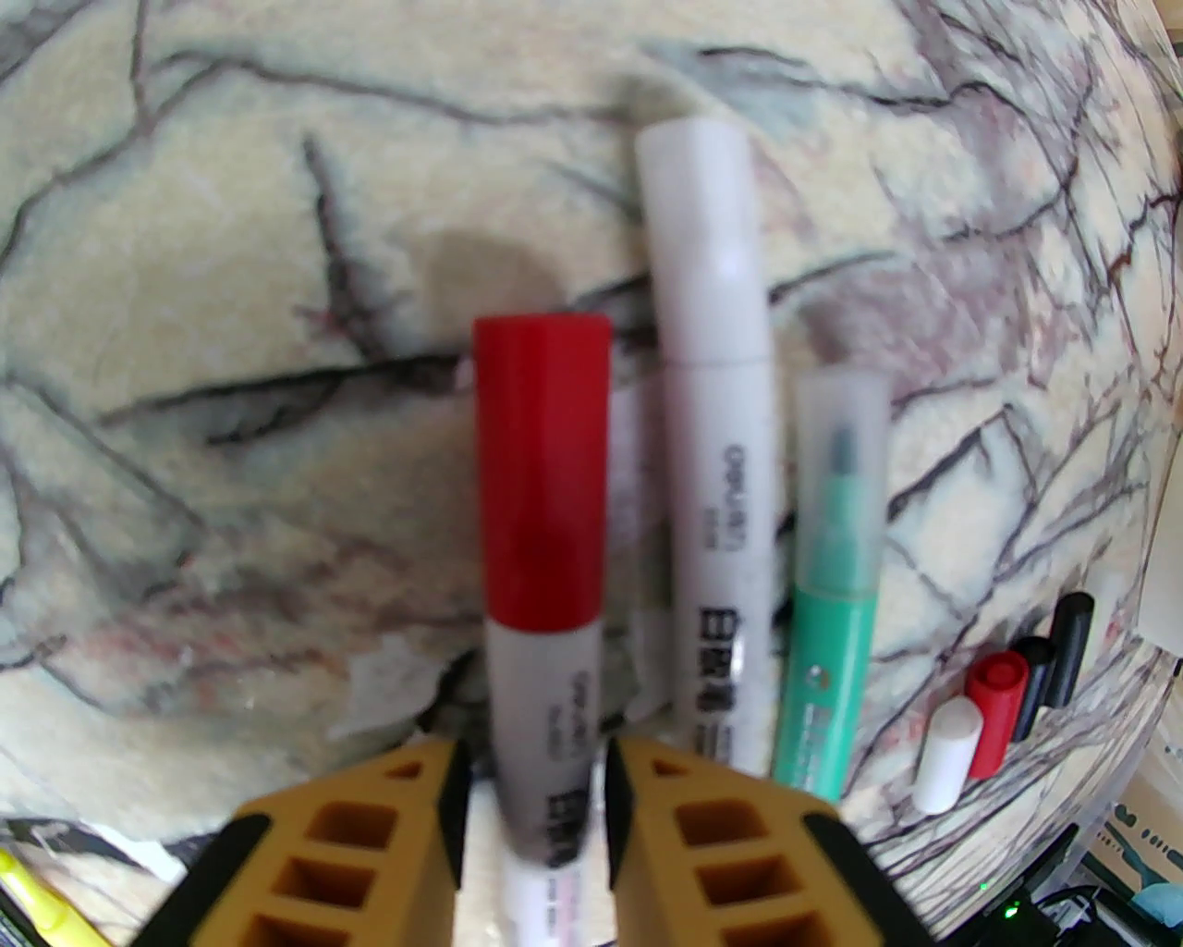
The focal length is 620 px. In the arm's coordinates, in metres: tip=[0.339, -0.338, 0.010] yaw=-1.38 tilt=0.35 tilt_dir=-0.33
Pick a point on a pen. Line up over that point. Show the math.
Pen: at (844, 406)
Spot straight below the gripper: (506, 739)
Offset right in the picture ≈ 0.050 m
Offset up in the picture ≈ 0.053 m
Picture right, in the arm's axes = (cos(yaw), sin(yaw)) = (cos(-1.38), sin(-1.38)) = (0.190, -0.982)
Picture up, in the arm's axes = (-sin(yaw), cos(yaw)) = (0.982, 0.190)
Move = offset right * picture right + offset up * picture up = 0.050 * (0.190, -0.982) + 0.053 * (0.982, 0.190) = (0.062, -0.039) m
Goal = tip + move = (0.339, -0.338) + (0.062, -0.039) = (0.401, -0.377) m
Length of the move = sqrt(0.062^2 + (-0.039)^2) = 0.073 m
Lined up before the move (within 0.02 m)? 0.073 >= 0.02, so no
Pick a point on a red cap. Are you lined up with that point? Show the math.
Red cap: at (543, 370)
Spot straight below the gripper: (506, 739)
Offset right in the picture ≈ 0.001 m
Offset up in the picture ≈ 0.058 m
Picture right, in the arm's axes = (cos(yaw), sin(yaw)) = (cos(-1.38), sin(-1.38)) = (0.190, -0.982)
Picture up, in the arm's axes = (-sin(yaw), cos(yaw)) = (0.982, 0.190)
Move = offset right * picture right + offset up * picture up = 0.001 * (0.190, -0.982) + 0.058 * (0.982, 0.190) = (0.057, 0.010) m
Goal = tip + move = (0.339, -0.338) + (0.057, 0.010) = (0.396, -0.328) m
Length of the move = sqrt(0.057^2 + 0.010^2) = 0.058 m
Lined up (within 0.02 m)? 0.058 >= 0.02, so no
